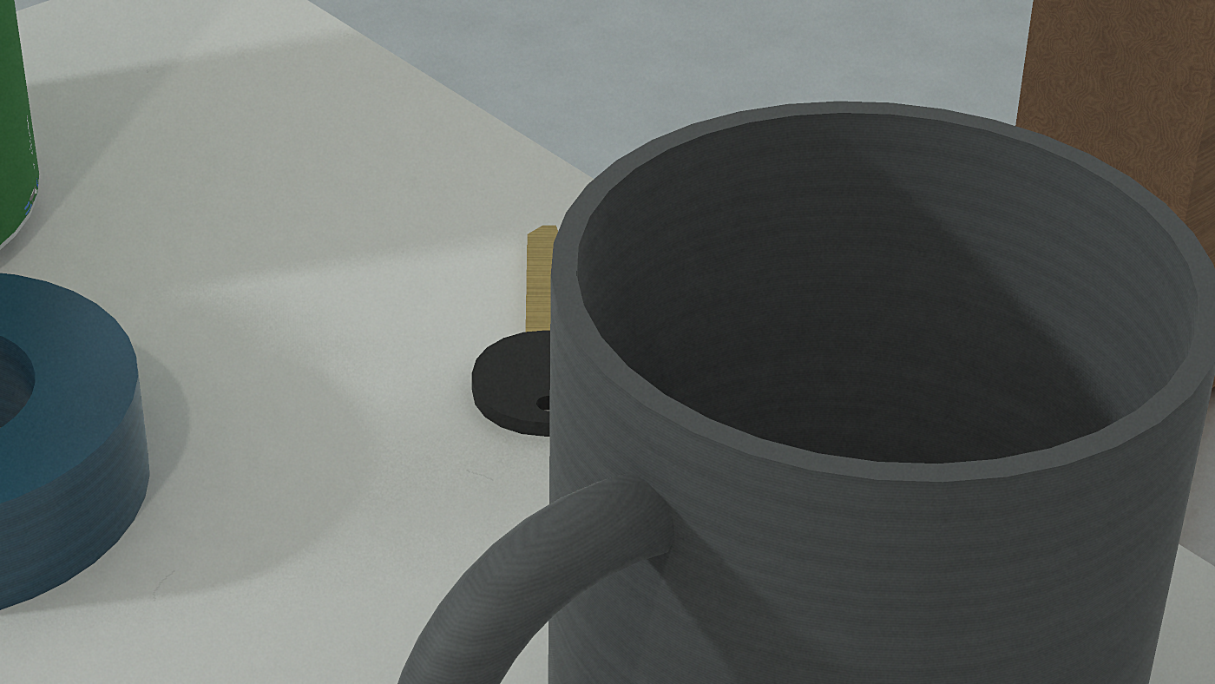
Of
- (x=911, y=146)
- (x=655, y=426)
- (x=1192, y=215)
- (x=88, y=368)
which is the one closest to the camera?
(x=655, y=426)

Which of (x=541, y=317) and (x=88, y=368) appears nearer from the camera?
(x=88, y=368)

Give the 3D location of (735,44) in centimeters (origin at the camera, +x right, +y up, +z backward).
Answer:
(12.8, 29.8, -235.7)

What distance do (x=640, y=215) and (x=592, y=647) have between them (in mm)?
55

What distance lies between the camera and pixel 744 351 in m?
0.32

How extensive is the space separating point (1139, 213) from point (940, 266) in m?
0.04

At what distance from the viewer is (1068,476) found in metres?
0.25

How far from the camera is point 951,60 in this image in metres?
2.34

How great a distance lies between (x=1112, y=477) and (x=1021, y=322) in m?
0.06

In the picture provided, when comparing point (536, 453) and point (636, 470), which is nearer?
point (636, 470)

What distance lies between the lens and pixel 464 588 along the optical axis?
247 millimetres

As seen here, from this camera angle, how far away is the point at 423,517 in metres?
0.36

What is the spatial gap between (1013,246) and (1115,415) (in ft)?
0.08

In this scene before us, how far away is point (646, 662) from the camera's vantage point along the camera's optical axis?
27.3 centimetres

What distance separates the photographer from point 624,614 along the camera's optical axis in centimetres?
27.3

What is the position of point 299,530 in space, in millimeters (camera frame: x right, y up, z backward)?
(-47, -29, -356)

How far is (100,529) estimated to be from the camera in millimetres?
348

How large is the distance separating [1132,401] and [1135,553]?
0.128 feet

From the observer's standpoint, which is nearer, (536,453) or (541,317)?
(536,453)

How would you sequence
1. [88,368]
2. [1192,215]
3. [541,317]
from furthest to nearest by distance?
[1192,215], [541,317], [88,368]

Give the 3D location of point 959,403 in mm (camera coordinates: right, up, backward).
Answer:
(49, -8, -326)

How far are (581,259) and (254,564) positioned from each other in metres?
0.10

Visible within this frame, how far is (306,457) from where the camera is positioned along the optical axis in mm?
370
